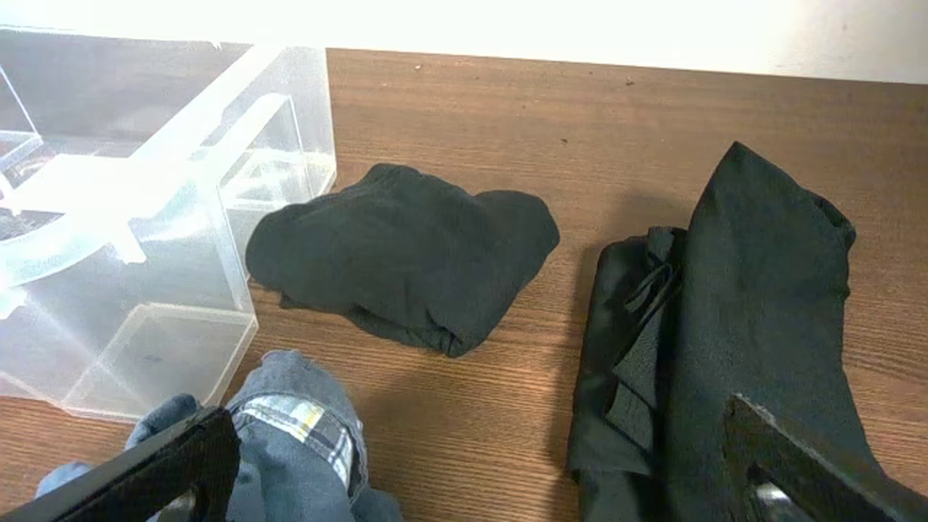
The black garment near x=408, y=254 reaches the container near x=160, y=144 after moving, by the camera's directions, 9 centimetres to the left, 4 centimetres up and 8 centimetres back.
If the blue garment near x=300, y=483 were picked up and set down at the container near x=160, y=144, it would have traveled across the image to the left.
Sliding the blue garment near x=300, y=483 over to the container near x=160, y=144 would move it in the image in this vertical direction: up.
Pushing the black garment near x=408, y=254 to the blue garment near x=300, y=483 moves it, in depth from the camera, closer
